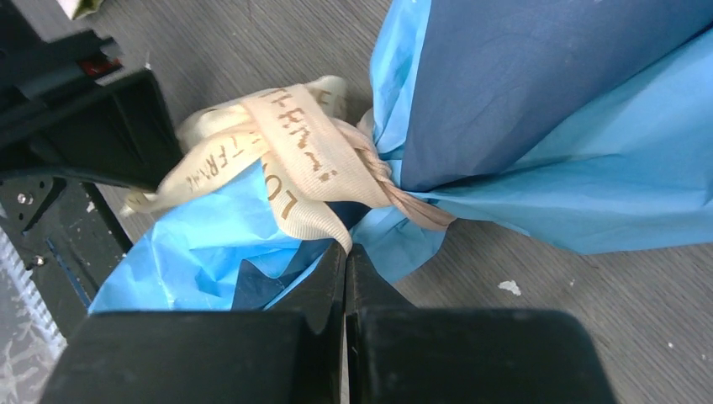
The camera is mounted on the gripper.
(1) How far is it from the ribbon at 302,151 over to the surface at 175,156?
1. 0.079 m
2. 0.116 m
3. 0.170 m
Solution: 2
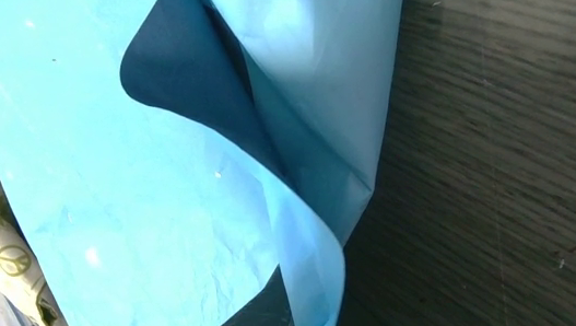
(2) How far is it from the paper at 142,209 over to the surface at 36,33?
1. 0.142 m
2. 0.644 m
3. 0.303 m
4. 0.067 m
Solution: 4
